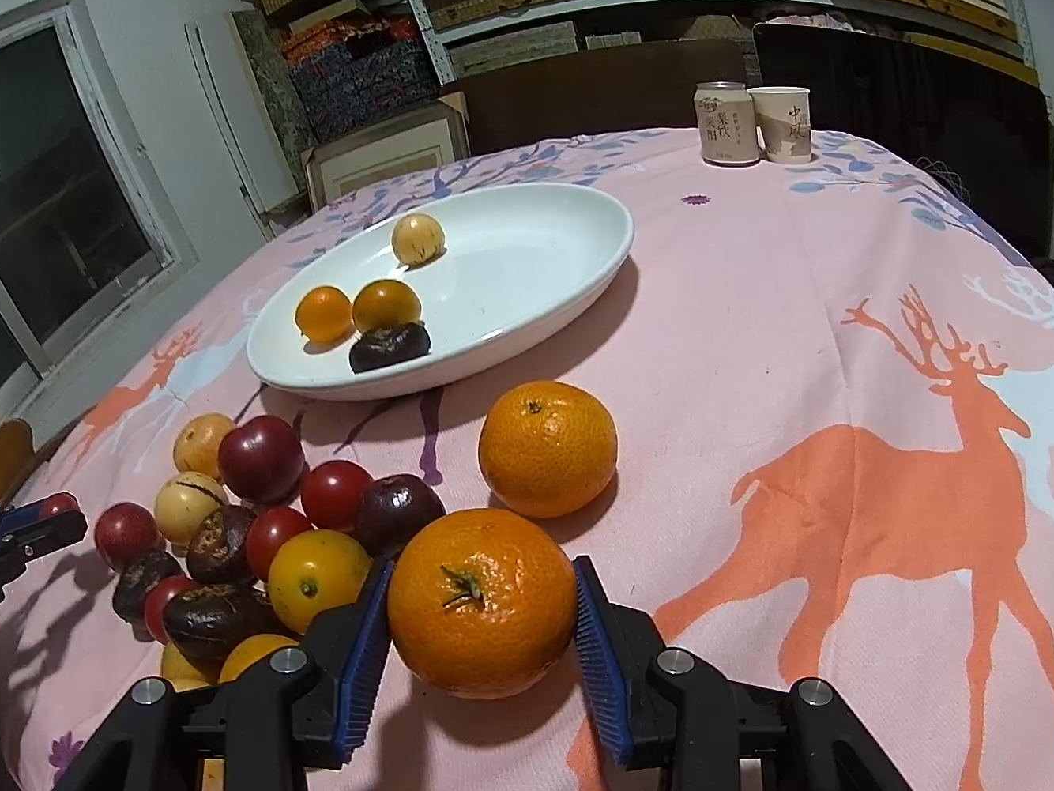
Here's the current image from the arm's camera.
If the camera were pointing due south, would the mandarin at pixel x=483, y=590 be east or west of the paper cup?
[A] east
[B] west
Answer:
A
If the image were rotated 180 degrees, which side of the paper cup would the dark fruit at pixel x=395, y=505 be on, left or right?
[A] left
[B] right
Answer:
B
Suppose we store range-from-camera for the dark fruit at pixel x=395, y=505 and the paper cup. Which gets the maximum of the two ranges, the dark fruit at pixel x=395, y=505 or the paper cup?
[A] the dark fruit
[B] the paper cup
Answer:
B
If a background remover erased everything farther away than the nearer of the dark fruit at pixel x=395, y=505 and the paper cup, would the dark fruit at pixel x=395, y=505 be erased?
[A] no
[B] yes
Answer:
A
